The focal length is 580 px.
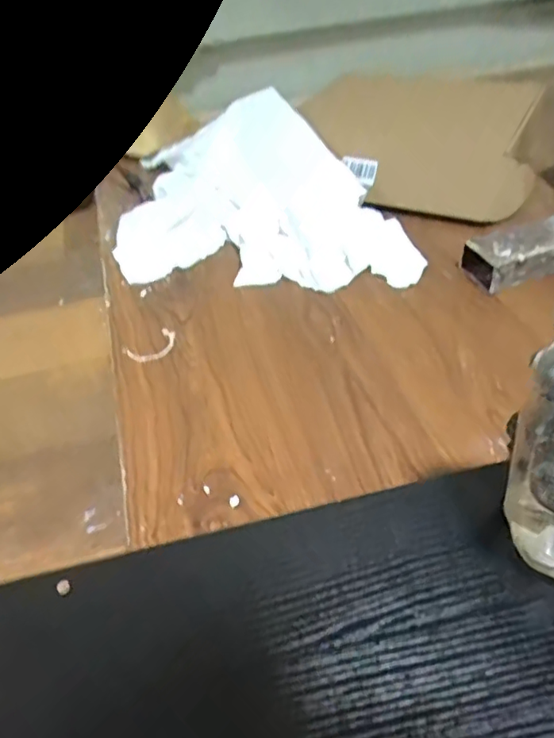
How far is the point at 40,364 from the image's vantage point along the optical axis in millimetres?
610

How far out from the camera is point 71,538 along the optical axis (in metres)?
0.449

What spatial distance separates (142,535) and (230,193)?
0.558 m

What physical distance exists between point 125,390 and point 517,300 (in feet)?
1.368

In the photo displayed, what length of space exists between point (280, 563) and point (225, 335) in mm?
301

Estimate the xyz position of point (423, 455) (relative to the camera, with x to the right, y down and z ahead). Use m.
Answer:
(0.120, 0.072, 0.477)

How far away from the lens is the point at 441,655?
31.1cm

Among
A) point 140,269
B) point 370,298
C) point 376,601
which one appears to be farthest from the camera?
point 140,269

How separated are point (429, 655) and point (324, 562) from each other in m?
0.078

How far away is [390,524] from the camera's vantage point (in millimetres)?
369

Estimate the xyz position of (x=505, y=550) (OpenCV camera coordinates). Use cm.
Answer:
(13.8, 11.0, 35.0)

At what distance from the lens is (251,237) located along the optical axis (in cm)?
71.3

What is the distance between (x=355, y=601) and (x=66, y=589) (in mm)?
177

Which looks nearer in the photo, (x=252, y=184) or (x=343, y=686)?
(x=343, y=686)

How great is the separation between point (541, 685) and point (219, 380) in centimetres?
35.7

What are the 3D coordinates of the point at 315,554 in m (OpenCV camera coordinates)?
(0.024, 0.115, 0.359)

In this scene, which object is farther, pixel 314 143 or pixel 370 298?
pixel 314 143

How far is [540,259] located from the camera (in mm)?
630

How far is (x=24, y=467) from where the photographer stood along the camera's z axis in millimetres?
508

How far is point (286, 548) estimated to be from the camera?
0.364m

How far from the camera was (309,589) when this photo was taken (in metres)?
0.344

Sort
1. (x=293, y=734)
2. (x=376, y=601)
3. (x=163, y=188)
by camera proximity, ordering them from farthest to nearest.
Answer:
(x=163, y=188)
(x=376, y=601)
(x=293, y=734)

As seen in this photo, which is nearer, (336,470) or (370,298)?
(336,470)
